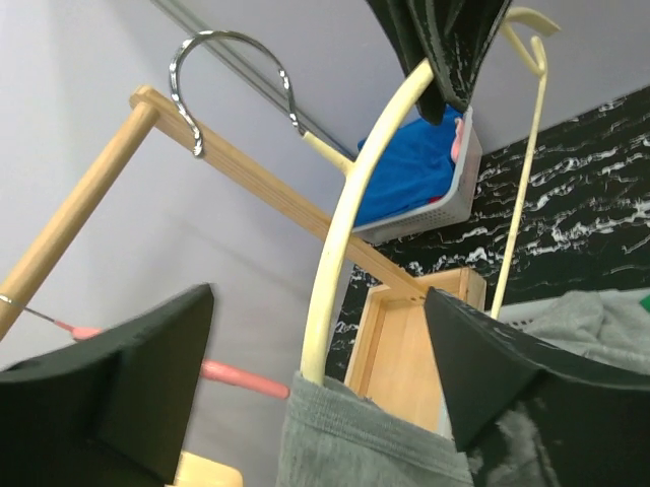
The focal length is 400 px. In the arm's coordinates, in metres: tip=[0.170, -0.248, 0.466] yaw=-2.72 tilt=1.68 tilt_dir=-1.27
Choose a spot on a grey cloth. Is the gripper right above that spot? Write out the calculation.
Grey cloth: pixel (341, 441)
Where the gripper would land: (321, 298)
Error right in the image: about -0.020 m (measured parallel to the ground, though from here the point appears right of the landing spot)
Error up in the image: about -0.038 m
Image right, in the arm's axes = (cos(yaw), sin(yaw)) = (cos(-2.72), sin(-2.72)) = (-0.912, -0.409)
Image up, in the arm's axes = (-sin(yaw), cos(yaw)) = (0.409, -0.912)
Move = error right * image right + error up * image up = -0.020 * (-0.912, -0.409) + (-0.038) * (0.409, -0.912) = (0.003, 0.043) m
New position = tip + move = (0.170, -0.248) + (0.003, 0.043) = (0.173, -0.205) m
Distance to move = sqrt(0.003^2 + 0.043^2) = 0.043 m
Lined up (within 0.02 m)? 0.043 >= 0.02, so no
